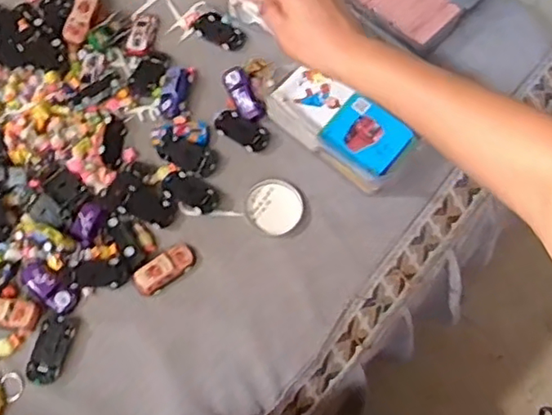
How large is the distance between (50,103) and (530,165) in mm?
518

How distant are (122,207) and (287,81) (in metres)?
0.232

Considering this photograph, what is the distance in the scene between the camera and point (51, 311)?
575 mm

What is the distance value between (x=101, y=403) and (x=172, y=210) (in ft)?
0.670

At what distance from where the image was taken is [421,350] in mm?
1031

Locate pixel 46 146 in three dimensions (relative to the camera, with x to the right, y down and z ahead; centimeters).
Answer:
(-25.7, -6.8, 64.9)

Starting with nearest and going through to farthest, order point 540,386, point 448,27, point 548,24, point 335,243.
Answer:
point 335,243 < point 448,27 < point 540,386 < point 548,24

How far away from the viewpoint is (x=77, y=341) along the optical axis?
573 millimetres

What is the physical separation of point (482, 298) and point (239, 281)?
0.627 m

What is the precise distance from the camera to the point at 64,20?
700 mm

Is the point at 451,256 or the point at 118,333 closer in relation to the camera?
the point at 118,333

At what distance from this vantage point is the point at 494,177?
0.445 m

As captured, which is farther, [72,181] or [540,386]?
[540,386]

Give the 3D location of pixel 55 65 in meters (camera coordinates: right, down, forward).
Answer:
(-0.262, -0.168, 0.689)

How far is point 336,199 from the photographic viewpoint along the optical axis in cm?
64.3

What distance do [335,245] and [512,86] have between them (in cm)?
33.3

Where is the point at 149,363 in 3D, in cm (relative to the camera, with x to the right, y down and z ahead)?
(-12.2, 15.0, 56.1)

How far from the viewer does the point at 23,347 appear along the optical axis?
0.573m

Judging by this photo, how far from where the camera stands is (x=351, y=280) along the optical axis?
62.3 cm

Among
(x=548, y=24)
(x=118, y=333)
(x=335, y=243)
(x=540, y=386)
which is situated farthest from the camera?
(x=548, y=24)

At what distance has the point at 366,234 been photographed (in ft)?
2.097

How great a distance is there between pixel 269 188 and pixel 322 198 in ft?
0.196
